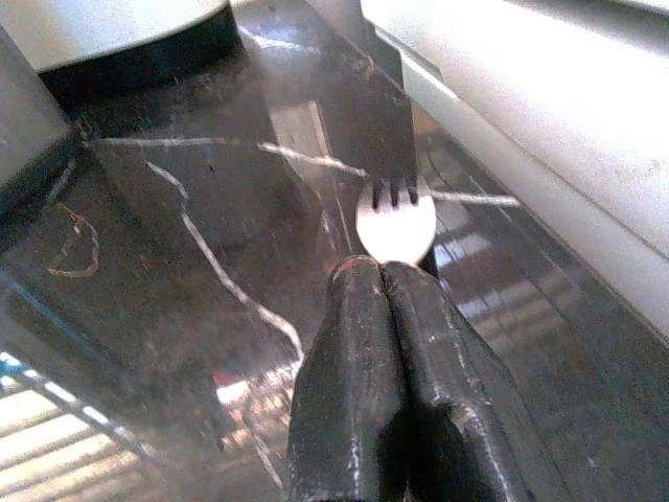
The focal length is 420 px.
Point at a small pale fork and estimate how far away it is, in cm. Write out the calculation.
Position in the image: (394, 222)
Edge pixels: (355, 221), (436, 221)
Size in the image = 436 - 355 = 81 px
Real size ≈ 2.8 cm
Depth = focal length × real size / size in the image = 420 × 2.8 / 81 = 14.5 cm
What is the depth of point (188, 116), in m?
0.260
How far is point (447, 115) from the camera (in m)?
0.285
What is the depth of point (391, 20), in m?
0.328
